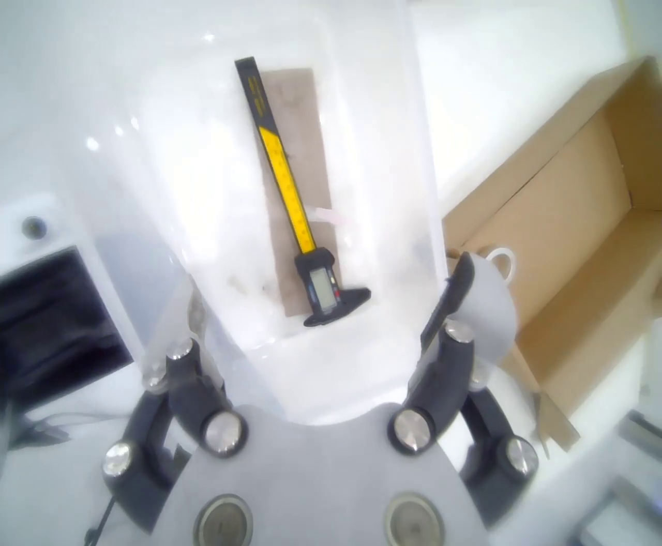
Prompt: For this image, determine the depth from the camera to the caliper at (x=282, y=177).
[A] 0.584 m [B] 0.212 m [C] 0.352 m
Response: [B] 0.212 m

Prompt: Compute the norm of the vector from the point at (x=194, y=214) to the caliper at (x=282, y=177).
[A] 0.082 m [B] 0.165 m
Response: [A] 0.082 m

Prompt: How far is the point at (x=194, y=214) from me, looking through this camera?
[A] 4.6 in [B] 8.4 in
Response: [B] 8.4 in

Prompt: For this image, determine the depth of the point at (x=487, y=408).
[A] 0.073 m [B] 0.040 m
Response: [A] 0.073 m

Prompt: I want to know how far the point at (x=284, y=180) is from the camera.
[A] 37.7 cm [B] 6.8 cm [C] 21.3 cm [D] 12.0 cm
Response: [C] 21.3 cm

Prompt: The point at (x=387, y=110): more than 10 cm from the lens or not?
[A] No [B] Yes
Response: [B] Yes

